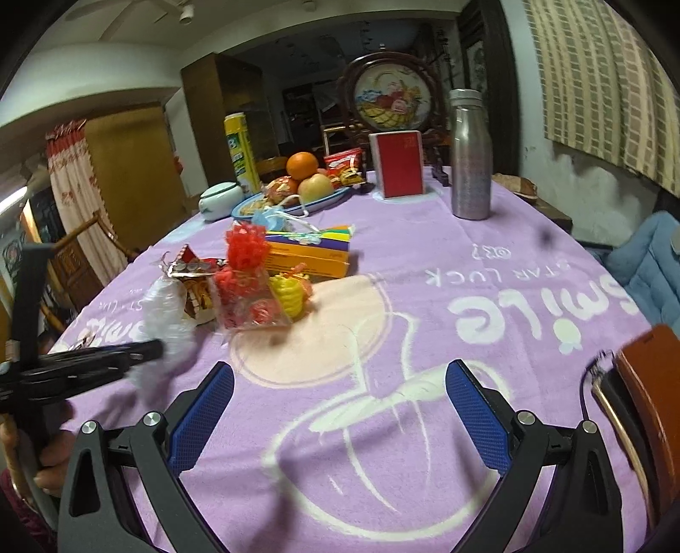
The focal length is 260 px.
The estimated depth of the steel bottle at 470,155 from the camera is 33.3 centimetres.
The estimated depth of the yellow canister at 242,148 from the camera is 64.4 centimetres.
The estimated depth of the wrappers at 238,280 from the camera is 21.3 centimetres.
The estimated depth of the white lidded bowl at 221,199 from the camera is 63.4 centimetres.
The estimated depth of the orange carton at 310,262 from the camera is 28.9 centimetres.
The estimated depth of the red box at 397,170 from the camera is 49.8 centimetres.
